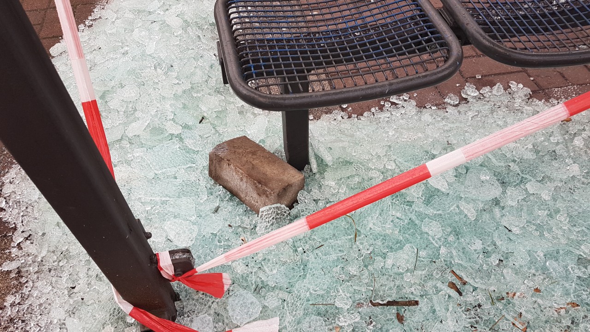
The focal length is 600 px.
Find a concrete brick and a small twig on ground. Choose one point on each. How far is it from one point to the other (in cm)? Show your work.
Concrete brick: at (254, 174), depth ~ 123.3 cm
Small twig on ground: at (396, 303), depth ~ 112.2 cm
Difference in the image plane ~ 36.5 cm
Depth difference = 123.3 - 112.2 = 11.1 cm
Distance = sqrt(difference in the image plane**2 + depth difference**2) = sqrt(36.5**2 + 11.1**2) = 38.2 cm
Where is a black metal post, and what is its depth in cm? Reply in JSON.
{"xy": [296, 127], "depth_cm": 121.4}
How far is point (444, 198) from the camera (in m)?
1.263
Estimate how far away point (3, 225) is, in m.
1.263
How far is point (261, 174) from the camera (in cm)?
123.5
